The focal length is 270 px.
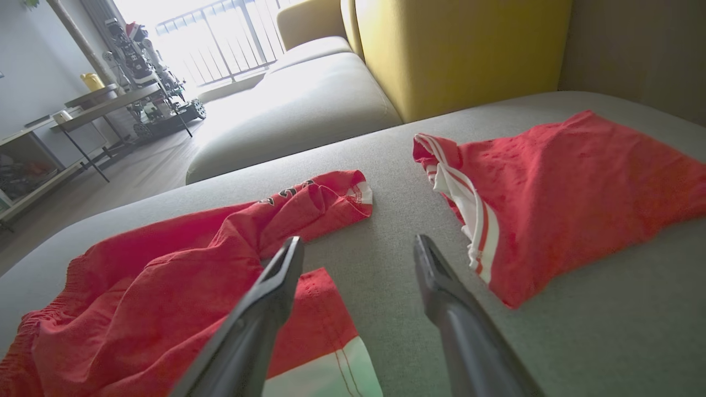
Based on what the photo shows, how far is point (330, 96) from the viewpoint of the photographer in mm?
745

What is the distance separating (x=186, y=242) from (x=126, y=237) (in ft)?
0.183

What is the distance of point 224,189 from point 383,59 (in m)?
0.563

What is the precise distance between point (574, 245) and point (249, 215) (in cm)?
25.0

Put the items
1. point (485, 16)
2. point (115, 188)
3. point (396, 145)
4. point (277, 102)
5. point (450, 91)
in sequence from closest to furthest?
1. point (396, 145)
2. point (485, 16)
3. point (450, 91)
4. point (277, 102)
5. point (115, 188)

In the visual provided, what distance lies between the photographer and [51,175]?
184.7 cm

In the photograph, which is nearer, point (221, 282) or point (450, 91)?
point (221, 282)

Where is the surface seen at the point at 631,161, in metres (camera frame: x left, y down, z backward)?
(-0.215, -0.029, -0.206)

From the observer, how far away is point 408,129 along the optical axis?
0.417 meters

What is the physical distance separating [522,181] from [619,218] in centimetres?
6.4

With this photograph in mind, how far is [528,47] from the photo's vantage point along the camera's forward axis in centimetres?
47.6

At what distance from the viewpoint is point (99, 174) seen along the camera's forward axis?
6.958ft

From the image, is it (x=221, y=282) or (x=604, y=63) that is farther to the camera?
(x=604, y=63)

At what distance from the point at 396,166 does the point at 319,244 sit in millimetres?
137

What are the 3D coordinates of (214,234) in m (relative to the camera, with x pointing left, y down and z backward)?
(0.145, 0.037, -0.285)

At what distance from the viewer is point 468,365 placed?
6.1cm

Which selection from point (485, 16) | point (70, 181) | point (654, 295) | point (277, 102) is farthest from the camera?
point (70, 181)

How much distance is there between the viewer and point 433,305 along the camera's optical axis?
82mm

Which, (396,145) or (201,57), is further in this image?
(201,57)

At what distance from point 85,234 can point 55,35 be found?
3318mm

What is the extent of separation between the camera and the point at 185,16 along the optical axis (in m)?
2.983

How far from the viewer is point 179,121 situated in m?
2.518

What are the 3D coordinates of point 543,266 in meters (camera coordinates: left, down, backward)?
(-0.116, 0.041, -0.167)
